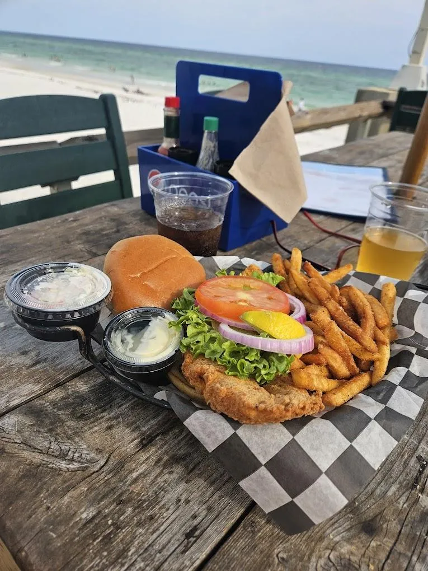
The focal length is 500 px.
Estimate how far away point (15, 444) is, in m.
0.363
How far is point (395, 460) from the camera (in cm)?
37.6
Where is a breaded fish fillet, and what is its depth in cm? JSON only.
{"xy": [249, 394], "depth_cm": 35.8}
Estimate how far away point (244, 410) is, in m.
0.349
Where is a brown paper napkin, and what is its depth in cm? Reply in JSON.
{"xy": [274, 164], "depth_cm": 62.4}
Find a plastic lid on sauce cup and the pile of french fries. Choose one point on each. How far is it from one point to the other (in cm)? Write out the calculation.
Plastic lid on sauce cup: at (58, 290), depth ≈ 42.6 cm
Pile of french fries: at (339, 330), depth ≈ 41.9 cm
Offset across the image ≈ 23.8 cm
Depth offset = 42.6 − 41.9 = 0.7 cm
Distance = √(offset across the image² + depth offset²) = √(23.8² + 0.7²) = 23.8 cm
